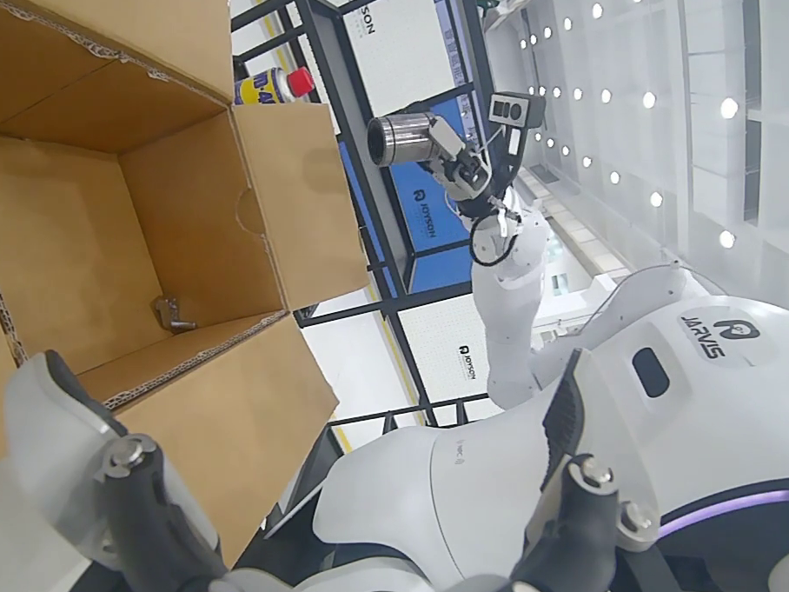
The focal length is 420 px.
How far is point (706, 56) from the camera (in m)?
3.549
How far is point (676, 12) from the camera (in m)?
3.649
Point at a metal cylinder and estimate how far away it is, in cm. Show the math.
Location: (397, 138)
Edge pixels: (399, 113), (404, 162)
Span in the image = √((404 − 399)² + (162 − 113)²) = 49 px
Actual span ≈ 5.6 cm
Distance = focal length × actual span ÷ span in the image = 420 × 5.6 ÷ 49 = 48.0 cm
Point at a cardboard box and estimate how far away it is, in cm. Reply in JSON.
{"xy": [38, 119], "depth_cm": 34.0}
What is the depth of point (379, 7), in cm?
259.6
